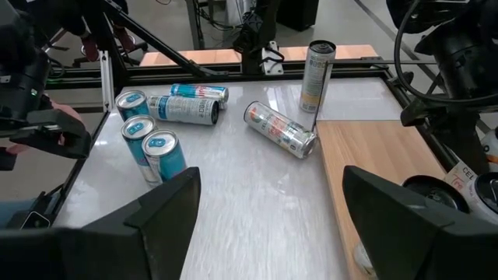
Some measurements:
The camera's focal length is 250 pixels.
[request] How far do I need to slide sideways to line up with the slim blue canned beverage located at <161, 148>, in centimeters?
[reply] 13.5 cm left.
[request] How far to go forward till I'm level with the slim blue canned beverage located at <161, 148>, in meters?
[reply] ~0.239 m.
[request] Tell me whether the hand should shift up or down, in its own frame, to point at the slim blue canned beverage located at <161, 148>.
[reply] Down.
